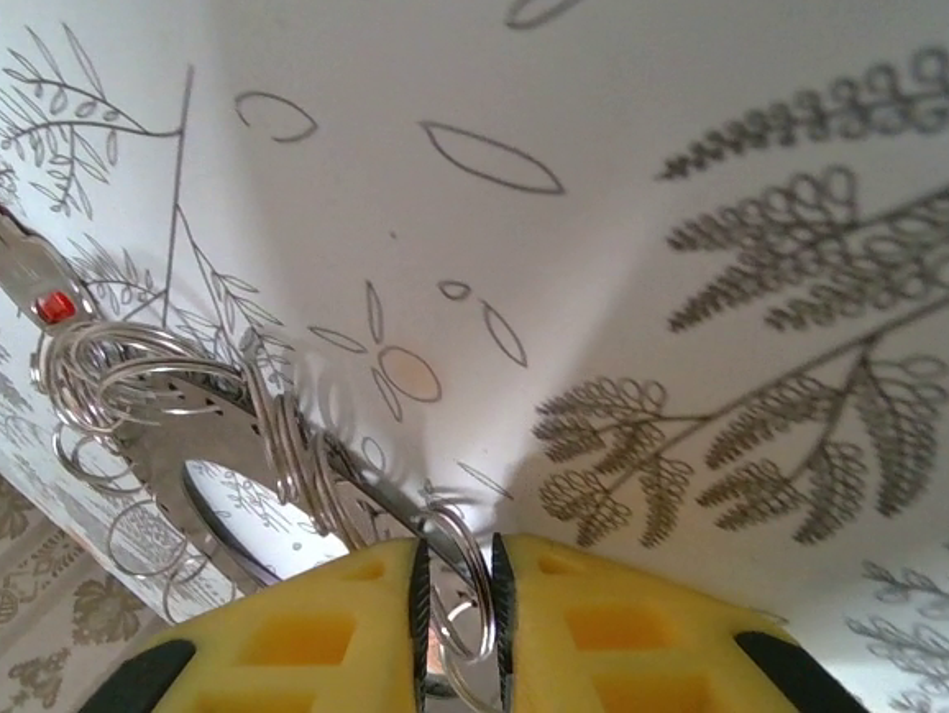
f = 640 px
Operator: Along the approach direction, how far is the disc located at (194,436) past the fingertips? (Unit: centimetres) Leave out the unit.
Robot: 4.2
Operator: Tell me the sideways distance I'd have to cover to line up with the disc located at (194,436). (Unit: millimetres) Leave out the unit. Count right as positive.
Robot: -55
